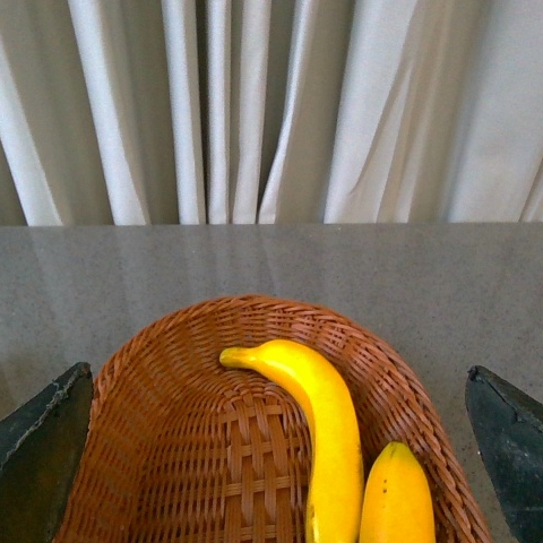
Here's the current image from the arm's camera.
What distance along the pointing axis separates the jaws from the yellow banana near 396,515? 6.2 cm
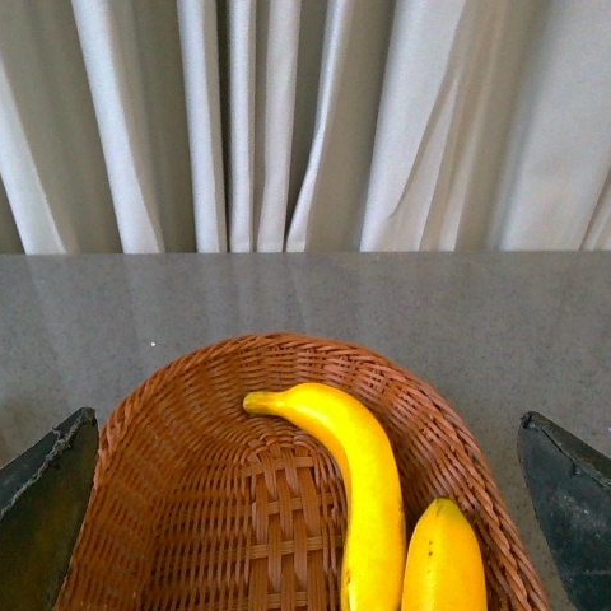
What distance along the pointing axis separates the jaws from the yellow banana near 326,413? 18.7 cm
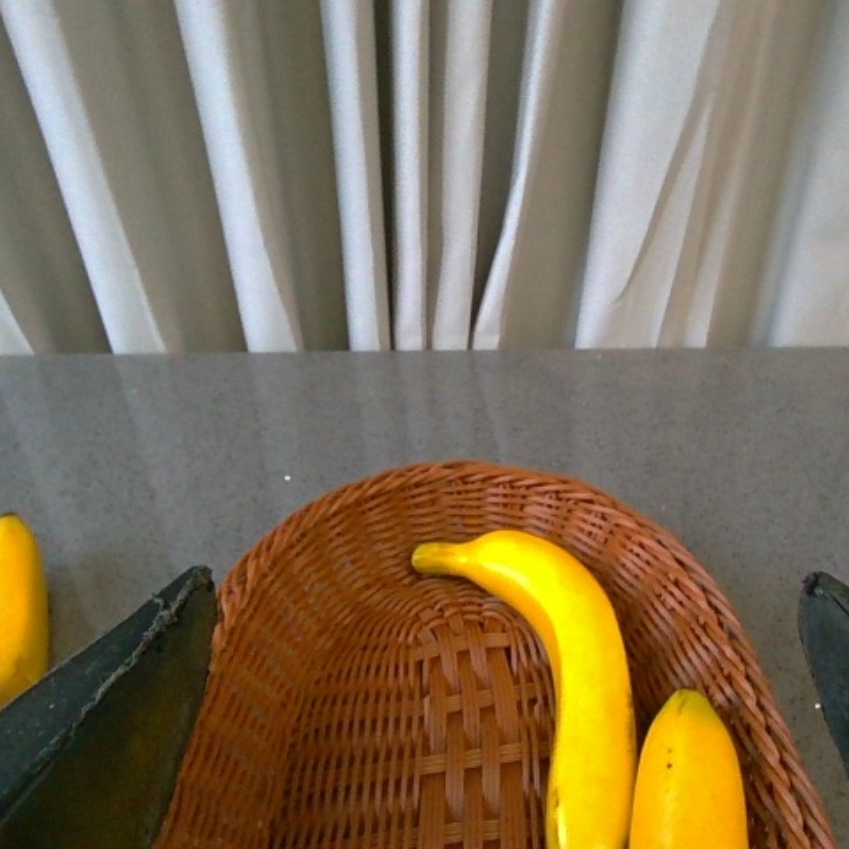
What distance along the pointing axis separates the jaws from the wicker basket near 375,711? 13.9 cm
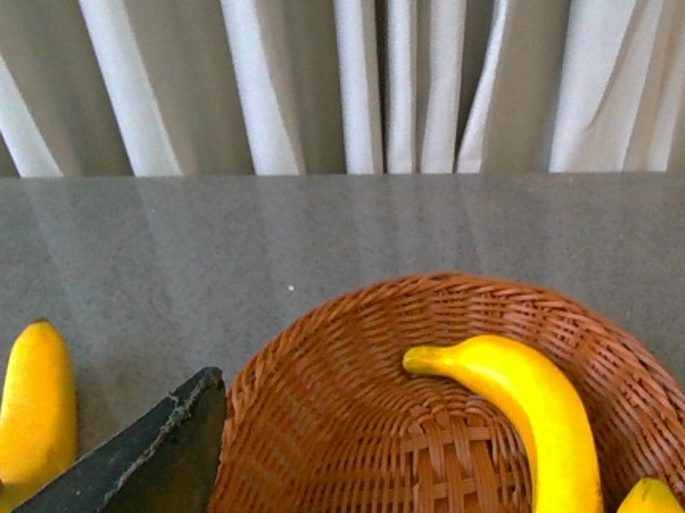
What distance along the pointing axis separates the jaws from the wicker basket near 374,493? 14.2 cm
